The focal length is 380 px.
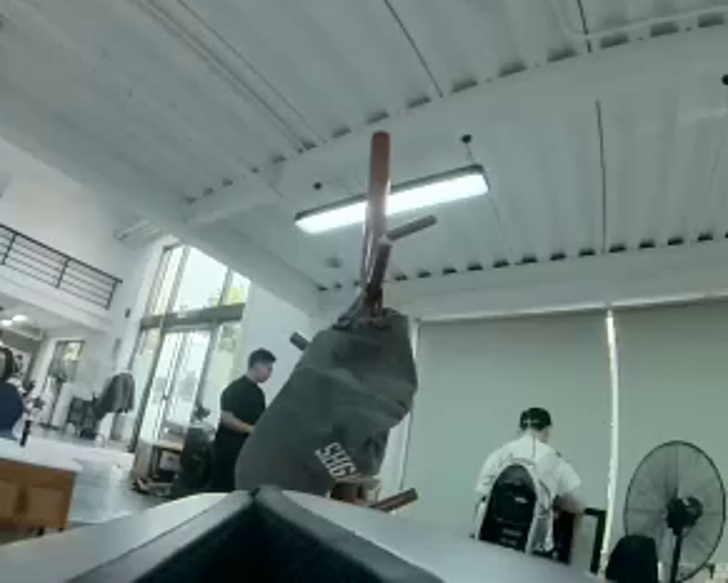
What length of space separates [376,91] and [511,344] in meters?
2.554

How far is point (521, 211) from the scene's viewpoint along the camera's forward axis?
8.997 feet

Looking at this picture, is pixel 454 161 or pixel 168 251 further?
pixel 168 251

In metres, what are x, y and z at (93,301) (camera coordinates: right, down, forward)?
(-4.127, 0.135, 4.846)

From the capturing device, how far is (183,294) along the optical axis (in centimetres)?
506.1

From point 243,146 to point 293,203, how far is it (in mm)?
650

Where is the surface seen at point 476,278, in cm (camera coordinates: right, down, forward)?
(106.0, -11.8, 364.9)

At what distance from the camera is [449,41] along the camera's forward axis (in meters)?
1.602

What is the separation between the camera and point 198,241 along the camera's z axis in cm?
300.0

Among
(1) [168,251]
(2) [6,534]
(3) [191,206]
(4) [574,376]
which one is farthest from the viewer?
(1) [168,251]

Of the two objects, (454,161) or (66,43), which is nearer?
(66,43)

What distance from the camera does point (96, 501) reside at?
2.485 m

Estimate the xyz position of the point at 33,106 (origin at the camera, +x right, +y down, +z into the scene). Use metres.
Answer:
(-2.071, -1.284, 1.724)

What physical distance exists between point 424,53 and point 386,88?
0.272 metres

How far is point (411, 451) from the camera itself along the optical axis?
139.86 inches

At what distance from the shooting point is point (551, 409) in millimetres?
3137

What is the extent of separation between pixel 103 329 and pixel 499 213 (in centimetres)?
551.6

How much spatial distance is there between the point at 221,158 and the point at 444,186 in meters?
1.409

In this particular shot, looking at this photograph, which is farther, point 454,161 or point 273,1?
point 454,161

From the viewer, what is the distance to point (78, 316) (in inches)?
190.71

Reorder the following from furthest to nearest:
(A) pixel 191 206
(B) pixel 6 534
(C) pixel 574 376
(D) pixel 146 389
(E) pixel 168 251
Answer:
(E) pixel 168 251 → (D) pixel 146 389 → (C) pixel 574 376 → (A) pixel 191 206 → (B) pixel 6 534

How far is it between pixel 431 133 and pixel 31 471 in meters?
2.853

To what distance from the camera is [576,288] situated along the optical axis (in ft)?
10.511
